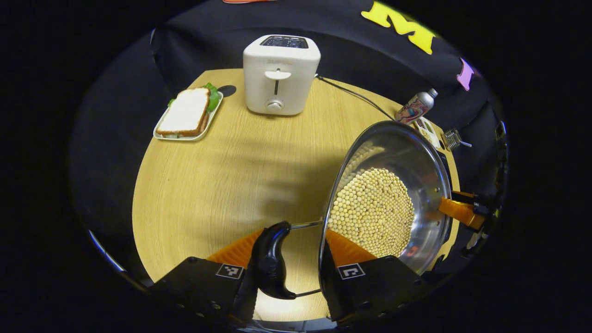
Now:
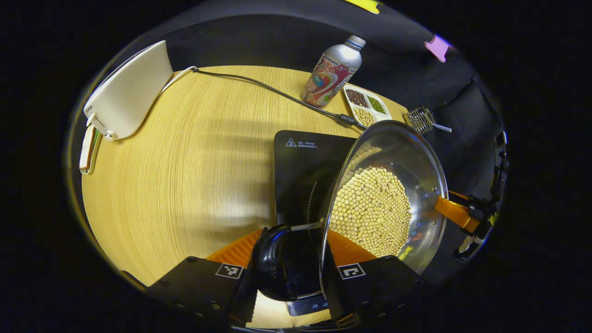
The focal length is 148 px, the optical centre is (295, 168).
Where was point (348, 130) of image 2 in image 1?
hidden
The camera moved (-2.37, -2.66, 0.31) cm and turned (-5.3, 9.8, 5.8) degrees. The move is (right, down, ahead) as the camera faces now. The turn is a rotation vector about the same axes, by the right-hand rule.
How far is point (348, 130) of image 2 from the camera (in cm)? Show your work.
In image 1: hidden, so can't triangulate
Depth ≈ 28.8 cm
